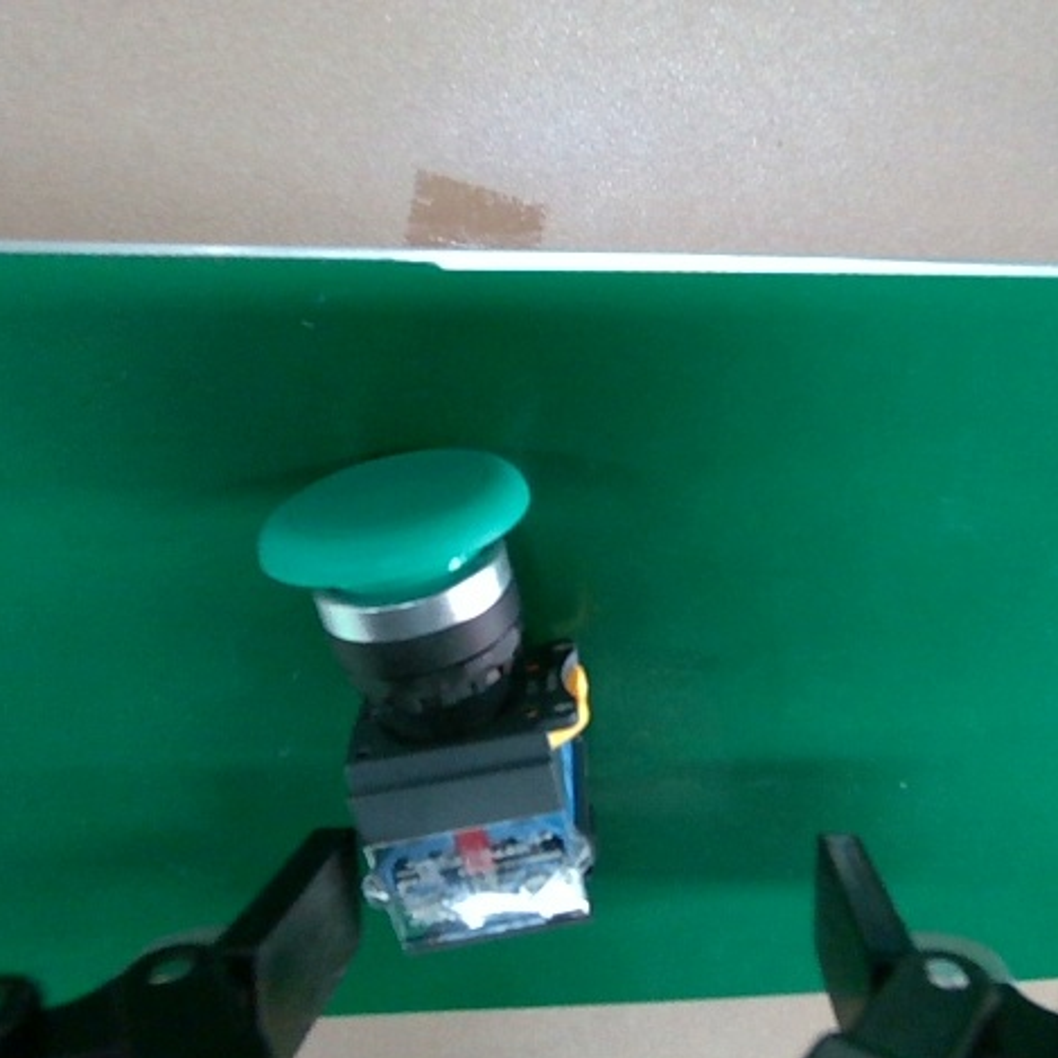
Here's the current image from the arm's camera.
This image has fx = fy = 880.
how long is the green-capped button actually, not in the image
The maximum extent of the green-capped button is roughly 4.0 cm.

